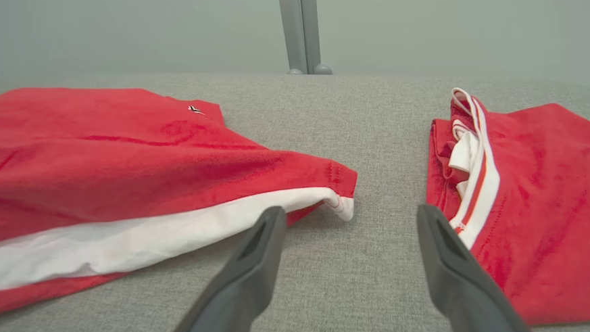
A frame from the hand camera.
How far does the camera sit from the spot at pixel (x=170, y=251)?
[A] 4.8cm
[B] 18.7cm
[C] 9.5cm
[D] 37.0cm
[B]
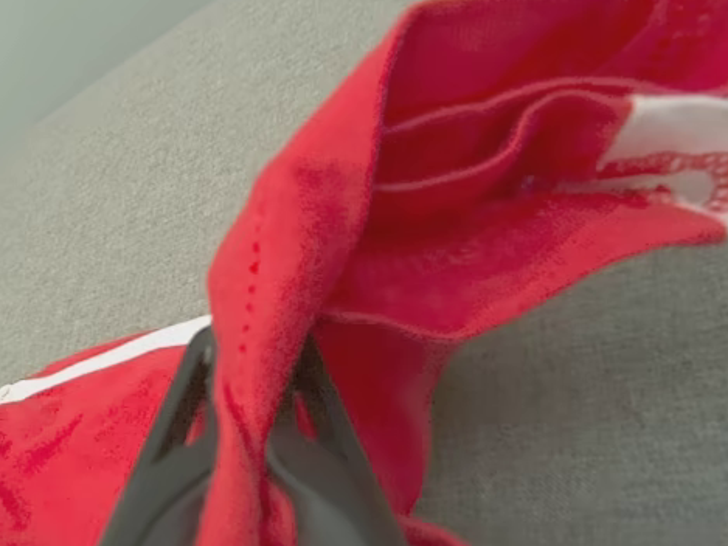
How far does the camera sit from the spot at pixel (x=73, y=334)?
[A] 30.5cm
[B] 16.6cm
[A]
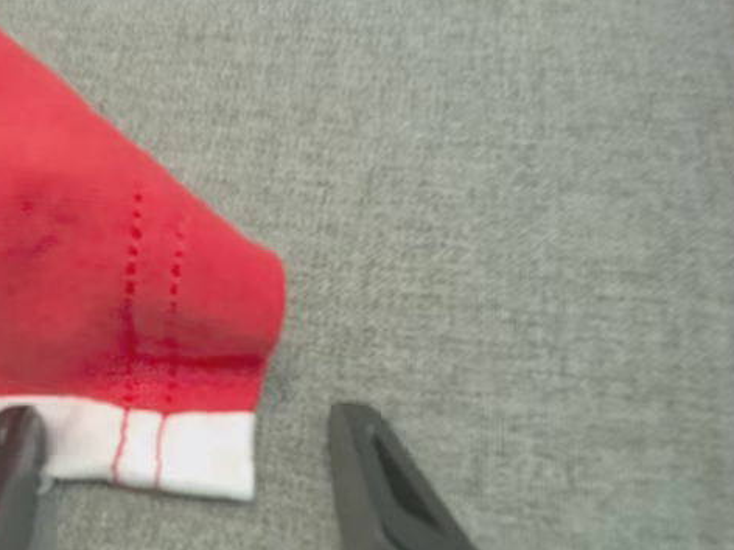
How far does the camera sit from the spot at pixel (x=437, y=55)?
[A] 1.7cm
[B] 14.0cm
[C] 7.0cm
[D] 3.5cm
[B]
